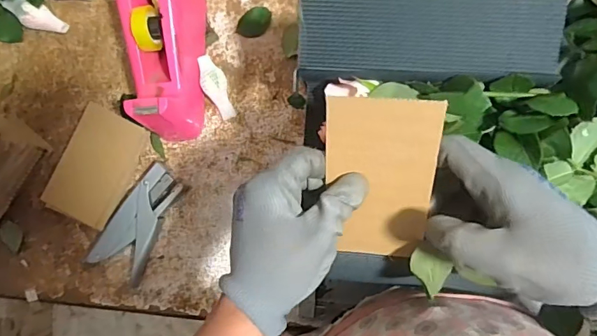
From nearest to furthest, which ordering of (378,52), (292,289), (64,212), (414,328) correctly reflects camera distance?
(292,289) < (414,328) < (378,52) < (64,212)

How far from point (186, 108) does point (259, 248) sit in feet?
1.008

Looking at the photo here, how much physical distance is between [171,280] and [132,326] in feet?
2.266

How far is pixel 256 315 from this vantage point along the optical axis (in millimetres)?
293

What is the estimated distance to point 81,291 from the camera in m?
0.556

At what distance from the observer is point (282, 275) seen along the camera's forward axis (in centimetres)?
29.4

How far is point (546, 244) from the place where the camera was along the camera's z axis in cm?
25.3

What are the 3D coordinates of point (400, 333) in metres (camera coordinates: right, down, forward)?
(0.076, 0.124, 0.330)

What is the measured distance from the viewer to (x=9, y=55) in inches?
23.41

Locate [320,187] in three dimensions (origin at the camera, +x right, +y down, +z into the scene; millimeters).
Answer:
(17, 15, 345)

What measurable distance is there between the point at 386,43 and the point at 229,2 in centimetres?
28.1

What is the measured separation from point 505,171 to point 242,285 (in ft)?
0.606

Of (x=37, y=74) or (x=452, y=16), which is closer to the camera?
(x=452, y=16)

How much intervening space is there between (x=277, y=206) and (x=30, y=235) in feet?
1.433

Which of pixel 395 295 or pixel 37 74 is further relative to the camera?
pixel 37 74

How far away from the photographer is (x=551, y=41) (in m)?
0.353

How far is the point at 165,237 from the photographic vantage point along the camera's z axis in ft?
1.845

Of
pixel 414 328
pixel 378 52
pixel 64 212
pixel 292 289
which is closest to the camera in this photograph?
pixel 292 289

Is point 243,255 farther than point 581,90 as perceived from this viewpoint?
No

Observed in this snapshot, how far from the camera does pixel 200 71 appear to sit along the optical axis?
54.8 cm

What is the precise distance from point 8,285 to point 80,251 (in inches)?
4.37

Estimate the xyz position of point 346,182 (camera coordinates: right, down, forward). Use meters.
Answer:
(0.035, 0.010, 0.322)

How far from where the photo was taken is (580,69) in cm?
35.9
